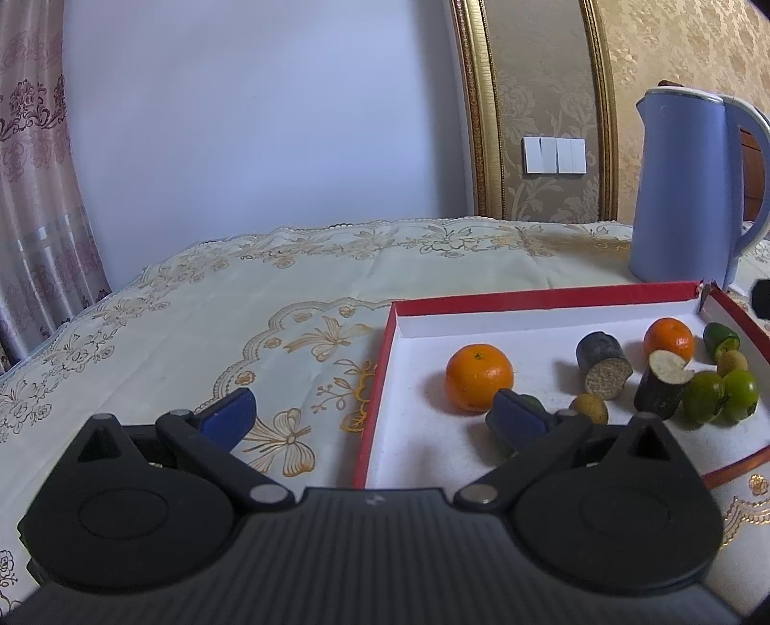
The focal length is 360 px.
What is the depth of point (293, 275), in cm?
47.5
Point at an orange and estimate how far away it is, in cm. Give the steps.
Location: (480, 369)
Edges: (451, 401), (502, 352)
Span in pixels = √((502 − 451)² + (401 − 352)²) = 71 px
True span ≈ 4.3 cm
Distance = focal length × true span ÷ span in pixels = 360 × 4.3 ÷ 71 = 21.8 cm
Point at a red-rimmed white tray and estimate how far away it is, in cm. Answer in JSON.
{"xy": [418, 441], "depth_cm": 20.2}
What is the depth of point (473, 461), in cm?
18.1
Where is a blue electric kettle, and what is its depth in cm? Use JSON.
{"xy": [677, 222], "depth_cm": 27.1}
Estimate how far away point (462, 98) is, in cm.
72.9
